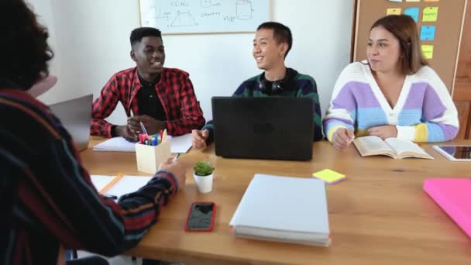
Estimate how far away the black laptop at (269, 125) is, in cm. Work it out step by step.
Edges: (213, 128), (314, 129)
Physical span across the line of sight ≈ 33.7 cm
Apparent span = √((314 − 213)² + (129 − 128)²) = 101 px
Focal length ≈ 330 px
Distance = focal length × physical span ÷ apparent span = 330 × 33.7 ÷ 101 = 110.1 cm
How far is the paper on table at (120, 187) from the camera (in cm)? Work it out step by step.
Edges: (90, 177), (151, 177)
Physical span across the line of sight ≈ 17.7 cm
Apparent span = 151 − 90 = 61 px
Distance = focal length × physical span ÷ apparent span = 330 × 17.7 ÷ 61 = 95.8 cm
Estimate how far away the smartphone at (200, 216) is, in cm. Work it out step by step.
Edges: (187, 216), (215, 216)
Physical span across the line of sight ≈ 6.5 cm
Apparent span = 215 − 187 = 28 px
Distance = focal length × physical span ÷ apparent span = 330 × 6.5 ÷ 28 = 76.6 cm
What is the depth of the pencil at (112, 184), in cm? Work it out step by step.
Edges: (101, 192), (121, 174)
Physical span across the line of sight ≈ 8.0 cm
Apparent span = √((121 − 101)² + (192 − 174)²) = 27 px
Distance = focal length × physical span ÷ apparent span = 330 × 8.0 ÷ 27 = 97.8 cm
